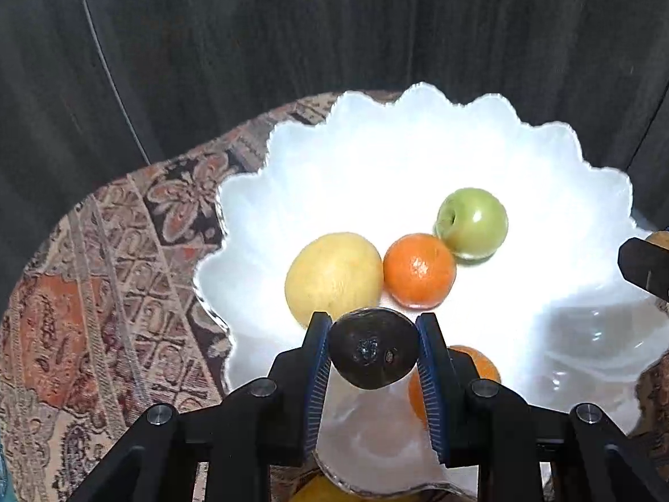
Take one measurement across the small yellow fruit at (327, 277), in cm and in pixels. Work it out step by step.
True size ≈ 5.6 cm
Endpoints: (285, 293), (381, 259)
Size in pixels = √((381 - 285)² + (293 - 259)²) = 102 px
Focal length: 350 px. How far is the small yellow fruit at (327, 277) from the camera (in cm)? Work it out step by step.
Distance from the camera = focal length · true size / size in pixels = 350 · 5.6 / 102 = 19.2 cm
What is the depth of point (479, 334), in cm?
20.8
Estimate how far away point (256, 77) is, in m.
0.407
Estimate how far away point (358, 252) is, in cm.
18.8
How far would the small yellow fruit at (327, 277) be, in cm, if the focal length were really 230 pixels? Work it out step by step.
Distance from the camera = focal length · true size / size in pixels = 230 · 5.6 / 102 = 12.6 cm
